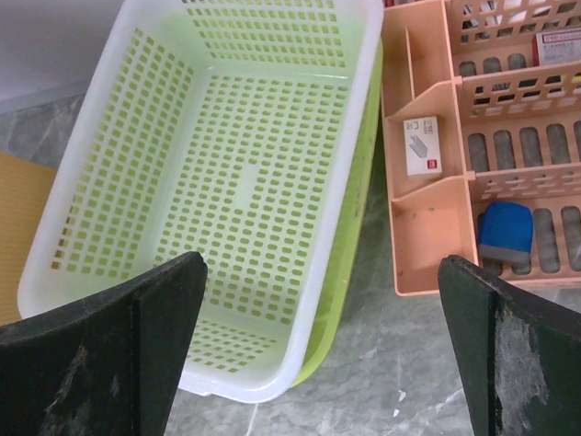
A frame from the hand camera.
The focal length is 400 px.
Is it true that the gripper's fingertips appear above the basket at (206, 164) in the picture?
No.
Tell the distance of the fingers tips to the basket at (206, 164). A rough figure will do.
About 33 cm straight-line.
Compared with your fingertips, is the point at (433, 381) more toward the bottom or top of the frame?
The point at (433, 381) is nearer the bottom of the frame than the fingertips.
